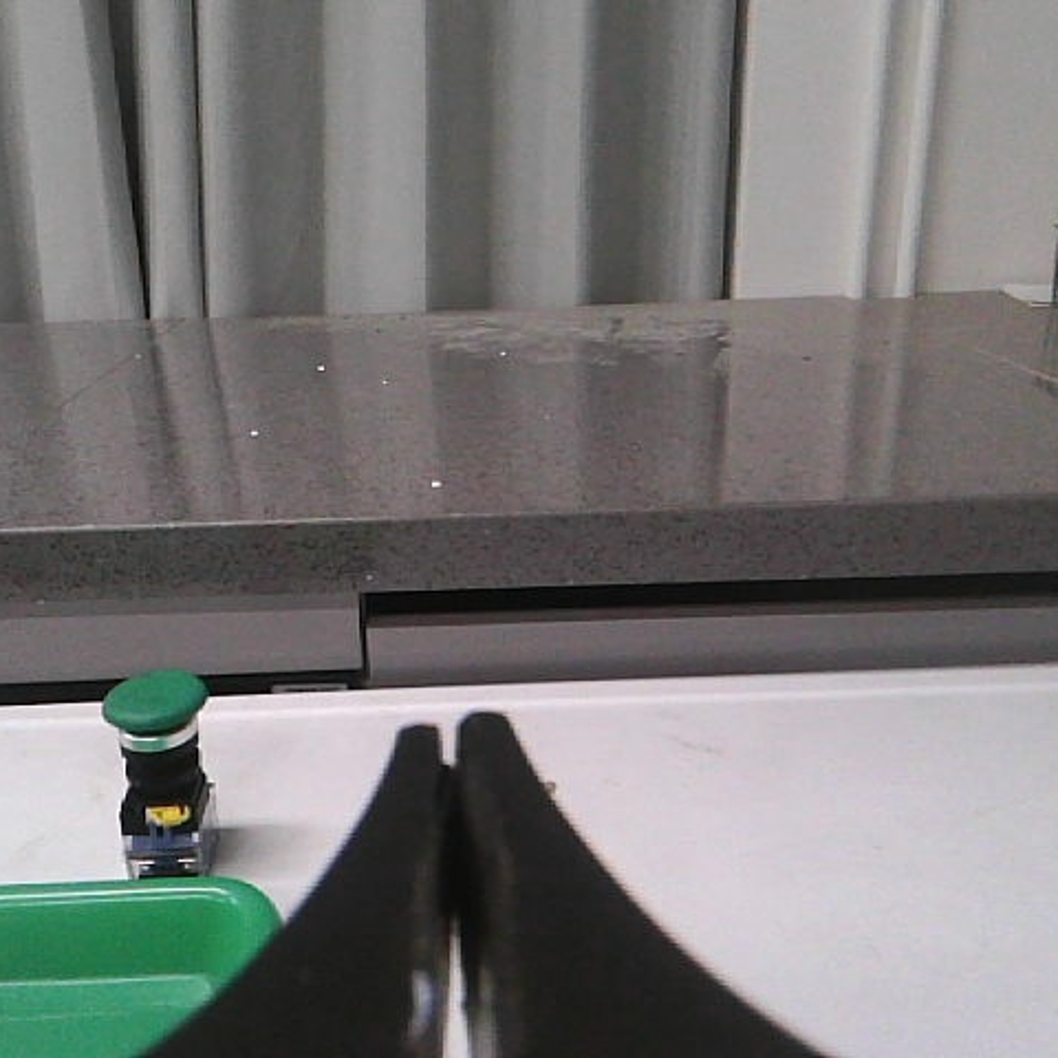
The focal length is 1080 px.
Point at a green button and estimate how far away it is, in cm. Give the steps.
Location: (153, 704)
Edge pixels: (104, 703), (203, 703)
Size in the image = 203 - 104 = 99 px
Physical size ≈ 3.8 cm
Depth = focal length · physical size / size in the image = 1080 · 3.8 / 99 = 41.5 cm
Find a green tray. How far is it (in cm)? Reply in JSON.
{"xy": [89, 968], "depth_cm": 38.0}
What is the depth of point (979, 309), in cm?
100.9
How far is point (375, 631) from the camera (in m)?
0.56
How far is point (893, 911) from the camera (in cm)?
40.2
